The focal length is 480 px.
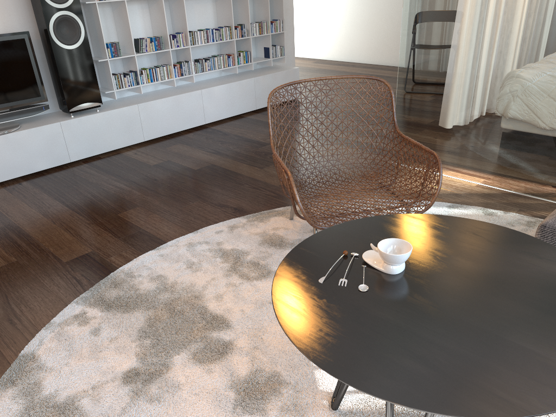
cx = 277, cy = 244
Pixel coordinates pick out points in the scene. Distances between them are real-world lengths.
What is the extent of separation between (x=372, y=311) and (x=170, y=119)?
3424 millimetres

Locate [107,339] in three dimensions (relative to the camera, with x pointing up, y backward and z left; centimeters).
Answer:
(-36, -183, 65)

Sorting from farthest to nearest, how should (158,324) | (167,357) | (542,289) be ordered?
(158,324) → (167,357) → (542,289)

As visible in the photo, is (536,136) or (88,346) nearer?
(88,346)

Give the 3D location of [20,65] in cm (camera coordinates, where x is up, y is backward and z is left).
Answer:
(124, -333, 179)

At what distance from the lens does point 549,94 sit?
2.51 metres

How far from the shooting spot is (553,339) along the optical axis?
3.40ft

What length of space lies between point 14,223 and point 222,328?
166cm

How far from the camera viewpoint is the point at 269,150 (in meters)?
3.72

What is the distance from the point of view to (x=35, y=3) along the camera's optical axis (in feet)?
10.6

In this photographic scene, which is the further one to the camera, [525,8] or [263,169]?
[263,169]

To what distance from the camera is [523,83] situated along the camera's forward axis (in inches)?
101

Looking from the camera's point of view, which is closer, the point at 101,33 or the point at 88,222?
the point at 88,222

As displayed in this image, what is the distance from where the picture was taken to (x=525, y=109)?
8.58 feet

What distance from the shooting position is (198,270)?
2.23 metres

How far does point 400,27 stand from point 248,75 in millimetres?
2812

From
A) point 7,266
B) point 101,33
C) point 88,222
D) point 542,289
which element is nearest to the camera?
point 542,289

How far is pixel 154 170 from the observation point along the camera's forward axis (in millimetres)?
3450

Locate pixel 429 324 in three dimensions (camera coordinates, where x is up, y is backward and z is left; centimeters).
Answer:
(-18, -110, -35)

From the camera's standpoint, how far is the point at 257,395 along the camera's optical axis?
5.09 ft

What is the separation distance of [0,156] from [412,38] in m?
2.81

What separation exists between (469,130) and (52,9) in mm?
2845

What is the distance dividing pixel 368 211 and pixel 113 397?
1357mm
